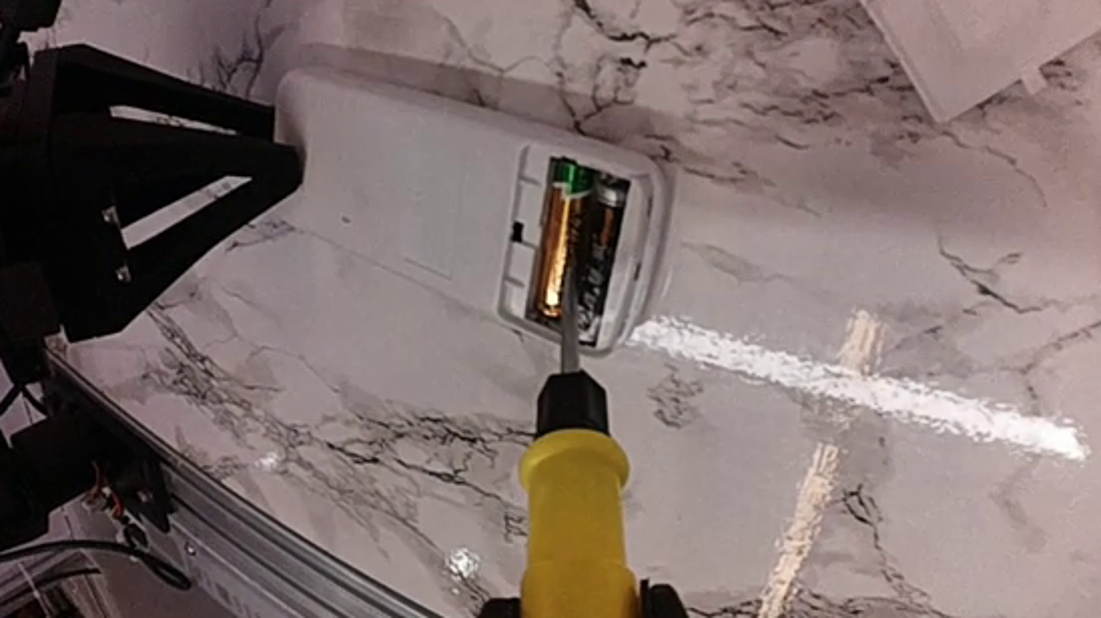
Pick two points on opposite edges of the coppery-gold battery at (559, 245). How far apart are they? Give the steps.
True span ≈ 4.2 cm
Opposite edges: (547, 320), (573, 163)
Apparent span = √((573 − 547)² + (320 − 163)²) = 159 px
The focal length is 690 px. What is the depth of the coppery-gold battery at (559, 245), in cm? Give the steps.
Distance = focal length × true span / apparent span = 690 × 4.2 / 159 = 18.2 cm
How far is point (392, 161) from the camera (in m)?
0.189
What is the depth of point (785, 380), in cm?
17.1
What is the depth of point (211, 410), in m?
0.321
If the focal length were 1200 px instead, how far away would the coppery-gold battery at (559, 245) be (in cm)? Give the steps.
Distance = focal length × true span / apparent span = 1200 × 4.2 / 159 = 31.7 cm
